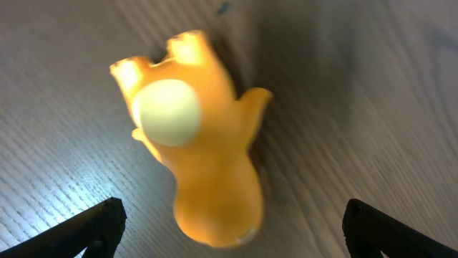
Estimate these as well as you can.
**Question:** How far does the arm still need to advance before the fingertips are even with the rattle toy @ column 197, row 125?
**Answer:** Around 5.3 centimetres.

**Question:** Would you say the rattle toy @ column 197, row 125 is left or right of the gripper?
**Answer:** Left.

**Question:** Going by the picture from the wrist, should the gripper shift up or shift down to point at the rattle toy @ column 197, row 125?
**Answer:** Up.

